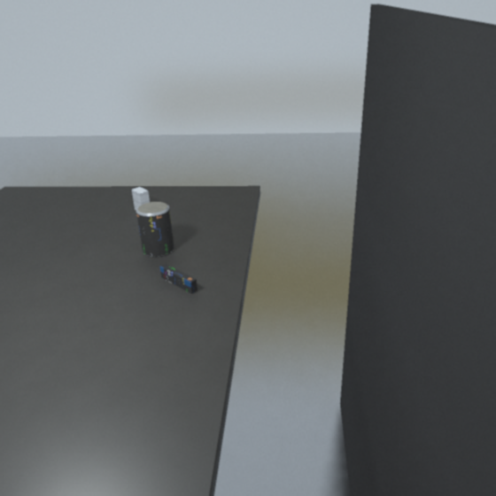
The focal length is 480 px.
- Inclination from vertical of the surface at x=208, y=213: 90°
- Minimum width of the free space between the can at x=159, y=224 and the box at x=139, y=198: 192 millimeters
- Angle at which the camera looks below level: 28°
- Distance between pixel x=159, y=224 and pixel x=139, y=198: 273 millimeters
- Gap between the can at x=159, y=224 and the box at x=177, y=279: 82 millimeters
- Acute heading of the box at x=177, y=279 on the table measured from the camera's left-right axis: 43°
